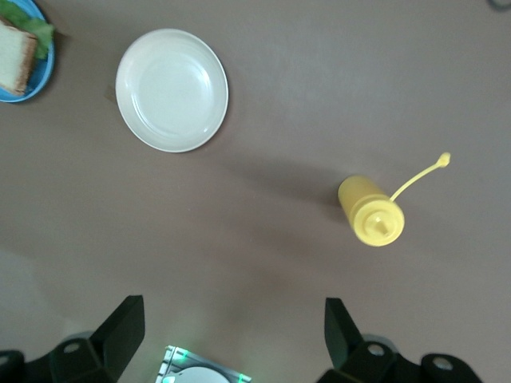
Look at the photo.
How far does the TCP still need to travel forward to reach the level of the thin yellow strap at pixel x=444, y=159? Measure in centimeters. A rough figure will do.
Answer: 18 centimeters
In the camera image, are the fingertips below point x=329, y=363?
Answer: no
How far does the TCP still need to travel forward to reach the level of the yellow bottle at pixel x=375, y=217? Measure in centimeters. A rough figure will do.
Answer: 22 centimeters
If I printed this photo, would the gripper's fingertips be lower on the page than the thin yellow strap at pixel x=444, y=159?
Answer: yes
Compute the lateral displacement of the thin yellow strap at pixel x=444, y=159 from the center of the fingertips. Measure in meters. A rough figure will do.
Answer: right: 0.22 meters
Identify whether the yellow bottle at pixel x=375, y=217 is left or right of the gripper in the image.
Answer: right
